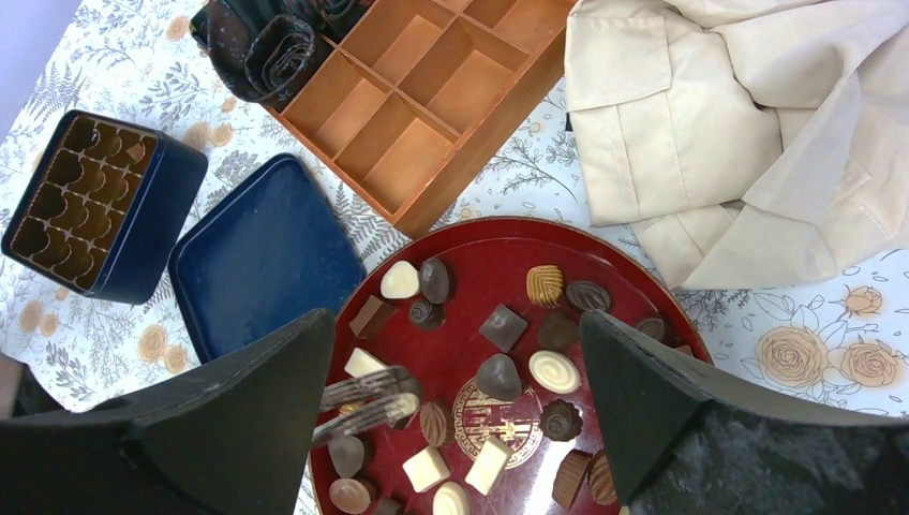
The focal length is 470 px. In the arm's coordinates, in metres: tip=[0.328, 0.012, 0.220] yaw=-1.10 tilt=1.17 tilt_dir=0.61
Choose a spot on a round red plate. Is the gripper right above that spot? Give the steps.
Round red plate: pixel (487, 249)
Where the gripper would land: (550, 359)
Gap right in the image ≈ -0.047 m
Gap up in the image ≈ 0.089 m
Image right, in the arm's axes = (cos(yaw), sin(yaw)) = (cos(-1.10), sin(-1.10)) = (0.454, -0.891)
Image up, in the arm's axes = (-sin(yaw), cos(yaw)) = (0.891, 0.454)
Move = gap right × image right + gap up × image up = -0.047 × (0.454, -0.891) + 0.089 × (0.891, 0.454) = (0.058, 0.082) m
New position = tip + move = (0.328, 0.012) + (0.058, 0.082) = (0.386, 0.094) m
Length of the move = √(0.058² + 0.082²) = 0.100 m
Lined up (within 0.02 m)? 0.100 ≥ 0.02, so no
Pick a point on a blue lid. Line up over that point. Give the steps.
Blue lid: pixel (263, 265)
Where the gripper would land: (550, 359)
Gap right in the image ≈ -0.276 m
Gap up in the image ≈ 0.099 m
Image right, in the arm's axes = (cos(yaw), sin(yaw)) = (cos(-1.10), sin(-1.10)) = (0.454, -0.891)
Image up, in the arm's axes = (-sin(yaw), cos(yaw)) = (0.891, 0.454)
Move = gap right × image right + gap up × image up = -0.276 × (0.454, -0.891) + 0.099 × (0.891, 0.454) = (-0.037, 0.291) m
New position = tip + move = (0.328, 0.012) + (-0.037, 0.291) = (0.291, 0.303) m
Length of the move = √((-0.037)² + 0.291²) = 0.293 m
Lined up before moving (within 0.02 m)? 0.293 ≥ 0.02, so no
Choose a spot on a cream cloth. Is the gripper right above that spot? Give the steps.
Cream cloth: pixel (736, 97)
Where the gripper would land: (550, 359)
Gap right in the image ≈ 0.135 m
Gap up in the image ≈ 0.160 m
Image right, in the arm's axes = (cos(yaw), sin(yaw)) = (cos(-1.10), sin(-1.10)) = (0.454, -0.891)
Image up, in the arm's axes = (-sin(yaw), cos(yaw)) = (0.891, 0.454)
Move = gap right × image right + gap up × image up = 0.135 × (0.454, -0.891) + 0.160 × (0.891, 0.454) = (0.204, -0.048) m
New position = tip + move = (0.328, 0.012) + (0.204, -0.048) = (0.532, -0.036) m
Length of the move = √(0.204² + (-0.048)²) = 0.210 m
Lined up (within 0.02 m)? 0.210 ≥ 0.02, so no
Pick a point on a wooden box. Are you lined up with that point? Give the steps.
Wooden box: pixel (440, 72)
Where the gripper would land: (550, 359)
Gap right in the image ≈ -0.084 m
Gap up in the image ≈ 0.257 m
Image right, in the arm's axes = (cos(yaw), sin(yaw)) = (cos(-1.10), sin(-1.10)) = (0.454, -0.891)
Image up, in the arm's axes = (-sin(yaw), cos(yaw)) = (0.891, 0.454)
Move = gap right × image right + gap up × image up = -0.084 × (0.454, -0.891) + 0.257 × (0.891, 0.454) = (0.191, 0.192) m
New position = tip + move = (0.328, 0.012) + (0.191, 0.192) = (0.519, 0.204) m
Length of the move = √(0.191² + 0.192²) = 0.271 m
Lined up (within 0.02 m)? 0.271 ≥ 0.02, so no
